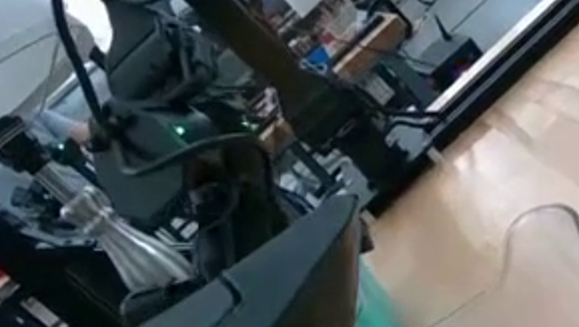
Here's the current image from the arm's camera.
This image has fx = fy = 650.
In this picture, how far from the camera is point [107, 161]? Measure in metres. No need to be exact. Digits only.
0.45
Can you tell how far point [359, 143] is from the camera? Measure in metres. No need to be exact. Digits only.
0.76
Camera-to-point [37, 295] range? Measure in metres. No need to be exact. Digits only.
0.80
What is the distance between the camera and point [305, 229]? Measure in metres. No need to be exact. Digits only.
0.09
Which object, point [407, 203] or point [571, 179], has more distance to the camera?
point [407, 203]
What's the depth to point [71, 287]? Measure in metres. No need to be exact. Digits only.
0.80
